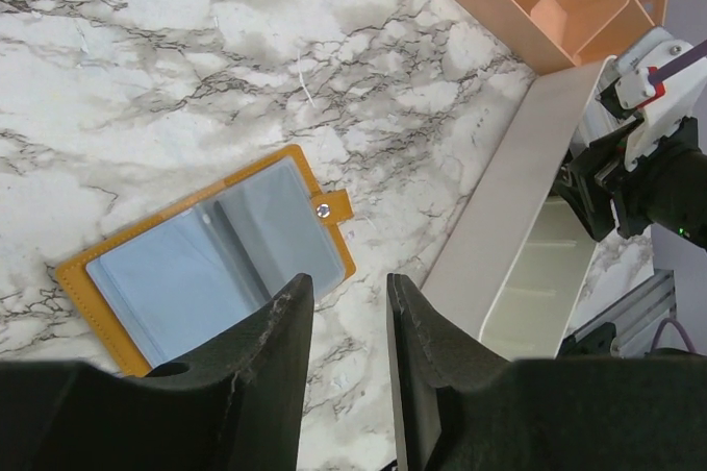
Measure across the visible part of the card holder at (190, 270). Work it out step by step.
Actual size: about 16.8 cm
Edge pixels: (93, 329), (347, 200)
Apparent size = sqrt((347 - 93)^2 + (329 - 200)^2) = 285 px
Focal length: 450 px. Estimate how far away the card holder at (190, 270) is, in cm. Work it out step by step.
Distance from the camera = focal length * actual size / apparent size = 450 * 16.8 / 285 = 26.5 cm
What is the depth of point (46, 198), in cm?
22.1
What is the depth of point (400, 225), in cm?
36.9
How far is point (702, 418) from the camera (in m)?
0.032
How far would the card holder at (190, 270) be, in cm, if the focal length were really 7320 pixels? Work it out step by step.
Distance from the camera = focal length * actual size / apparent size = 7320 * 16.8 / 285 = 431.5 cm
